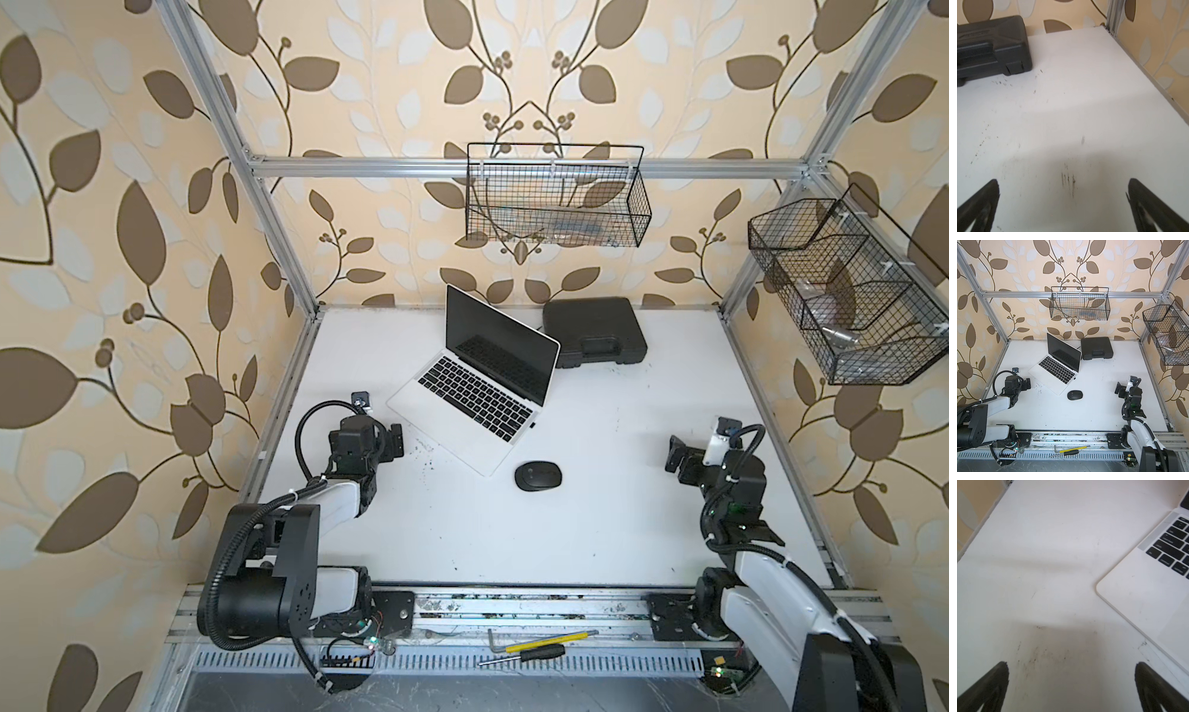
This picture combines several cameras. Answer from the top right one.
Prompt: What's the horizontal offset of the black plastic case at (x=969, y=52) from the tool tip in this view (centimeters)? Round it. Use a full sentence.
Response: I need to move sideways to line up with the black plastic case at (x=969, y=52), and the move is 21 centimeters to the left.

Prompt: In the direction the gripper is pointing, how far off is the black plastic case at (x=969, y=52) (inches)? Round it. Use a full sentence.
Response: Along the gripper's pointing direction, the black plastic case at (x=969, y=52) lies ahead of the fingertips by 10 inches.

